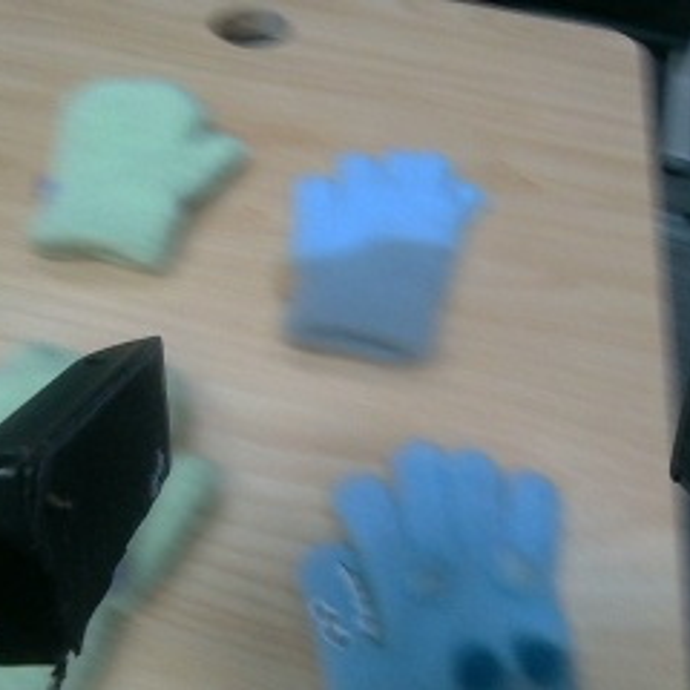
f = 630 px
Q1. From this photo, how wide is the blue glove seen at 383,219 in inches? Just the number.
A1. 2.7

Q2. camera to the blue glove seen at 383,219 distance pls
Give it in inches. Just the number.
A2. 10.8

